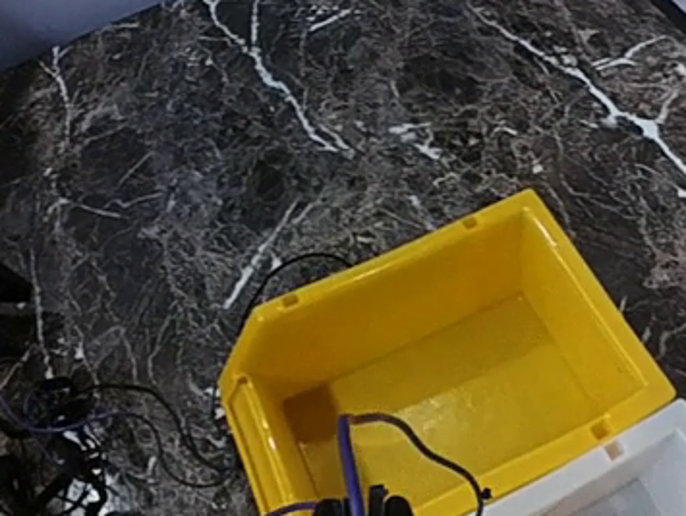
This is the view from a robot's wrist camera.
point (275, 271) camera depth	0.40 m
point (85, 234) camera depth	0.45 m
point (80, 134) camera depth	0.52 m
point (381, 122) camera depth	0.45 m
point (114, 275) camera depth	0.43 m
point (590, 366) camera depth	0.30 m
